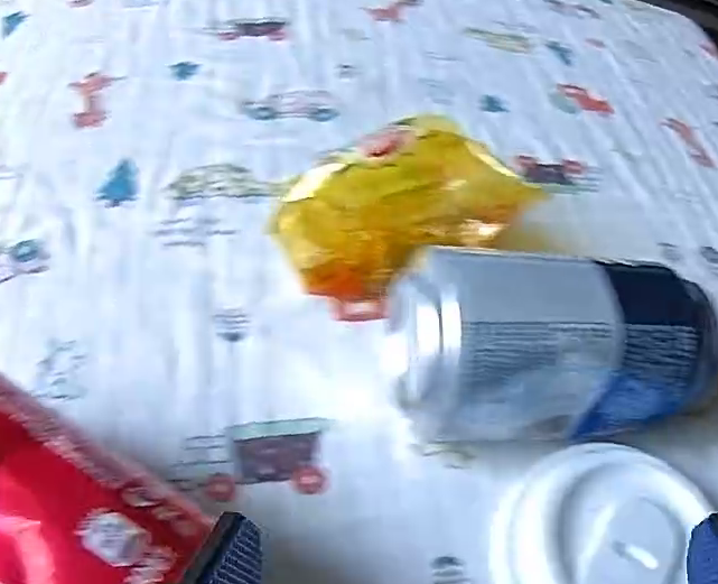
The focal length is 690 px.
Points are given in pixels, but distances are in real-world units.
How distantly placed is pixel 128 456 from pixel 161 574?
9.0 centimetres

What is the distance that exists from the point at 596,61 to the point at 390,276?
0.291 metres

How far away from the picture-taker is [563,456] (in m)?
0.240

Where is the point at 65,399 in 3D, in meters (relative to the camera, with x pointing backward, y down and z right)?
(-0.234, 0.037, -0.108)

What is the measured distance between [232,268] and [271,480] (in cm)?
9.5

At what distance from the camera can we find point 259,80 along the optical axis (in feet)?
1.230

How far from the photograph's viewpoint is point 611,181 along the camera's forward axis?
37.2cm

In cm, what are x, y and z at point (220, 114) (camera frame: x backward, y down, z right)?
(-34.9, -9.2, -7.4)

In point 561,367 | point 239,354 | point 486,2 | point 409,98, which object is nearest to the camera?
point 561,367

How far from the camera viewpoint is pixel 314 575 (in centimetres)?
20.8

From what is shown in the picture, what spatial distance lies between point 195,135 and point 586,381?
0.226m

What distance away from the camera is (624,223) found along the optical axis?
1.147 ft

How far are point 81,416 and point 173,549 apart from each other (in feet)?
0.333

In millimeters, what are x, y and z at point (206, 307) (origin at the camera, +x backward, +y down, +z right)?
(-270, 6, -61)

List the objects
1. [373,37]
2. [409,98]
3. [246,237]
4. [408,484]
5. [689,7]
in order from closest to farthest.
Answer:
1. [408,484]
2. [246,237]
3. [409,98]
4. [373,37]
5. [689,7]

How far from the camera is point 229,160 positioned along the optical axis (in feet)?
1.074

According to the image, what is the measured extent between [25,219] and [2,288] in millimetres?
40

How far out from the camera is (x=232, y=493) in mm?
222

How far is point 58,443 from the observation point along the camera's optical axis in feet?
0.535

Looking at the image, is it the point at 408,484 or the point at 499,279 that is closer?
the point at 499,279

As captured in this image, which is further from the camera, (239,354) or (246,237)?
(246,237)

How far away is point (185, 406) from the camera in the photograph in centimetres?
24.1

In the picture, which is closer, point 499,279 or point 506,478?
point 499,279
